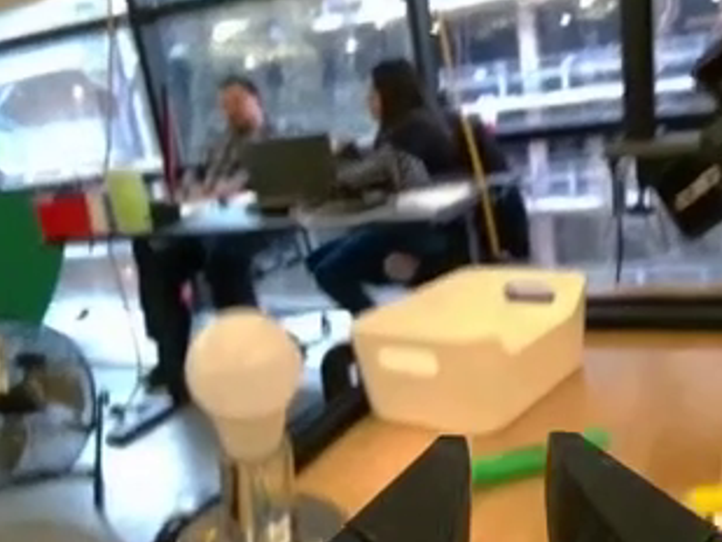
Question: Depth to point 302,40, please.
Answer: About 3.799 m from the camera.

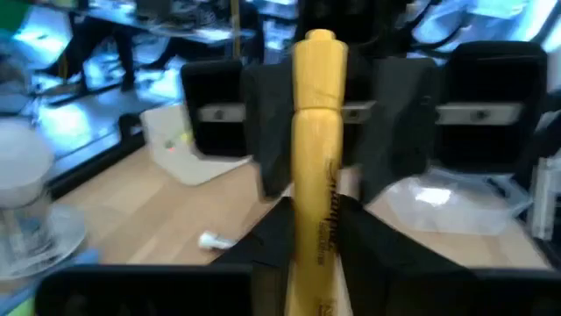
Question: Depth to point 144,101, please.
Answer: About 2.685 m from the camera.

